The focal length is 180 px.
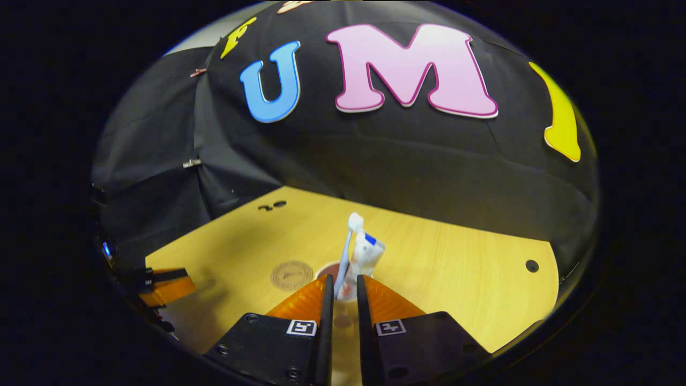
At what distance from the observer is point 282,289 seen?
0.903ft

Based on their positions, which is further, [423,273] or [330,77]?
[330,77]

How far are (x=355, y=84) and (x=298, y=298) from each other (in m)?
0.437

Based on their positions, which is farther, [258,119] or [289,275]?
[258,119]

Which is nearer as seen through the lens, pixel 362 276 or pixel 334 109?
pixel 362 276

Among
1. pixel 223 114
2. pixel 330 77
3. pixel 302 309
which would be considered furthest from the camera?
pixel 223 114

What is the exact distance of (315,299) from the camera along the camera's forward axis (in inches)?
3.77

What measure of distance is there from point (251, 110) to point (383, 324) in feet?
2.384

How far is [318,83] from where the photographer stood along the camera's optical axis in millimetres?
351

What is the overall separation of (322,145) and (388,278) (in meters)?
0.430

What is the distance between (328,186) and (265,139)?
1.076 feet

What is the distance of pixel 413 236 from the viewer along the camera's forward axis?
403 millimetres

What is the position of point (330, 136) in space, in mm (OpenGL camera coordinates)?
(-35, 193, -448)

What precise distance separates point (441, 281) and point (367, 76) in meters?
0.509

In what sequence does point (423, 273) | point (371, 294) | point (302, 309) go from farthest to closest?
point (423, 273) > point (371, 294) > point (302, 309)

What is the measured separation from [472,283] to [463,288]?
2.7cm

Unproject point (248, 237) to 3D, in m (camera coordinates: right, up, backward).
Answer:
(-0.279, -0.132, -0.443)

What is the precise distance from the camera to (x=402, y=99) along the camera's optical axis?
29.0cm

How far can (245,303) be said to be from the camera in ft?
0.753

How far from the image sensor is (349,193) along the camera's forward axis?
575 mm

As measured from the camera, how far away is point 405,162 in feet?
1.270

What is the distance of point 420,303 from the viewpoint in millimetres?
219

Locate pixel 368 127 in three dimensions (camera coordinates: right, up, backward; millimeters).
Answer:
(62, 191, -375)
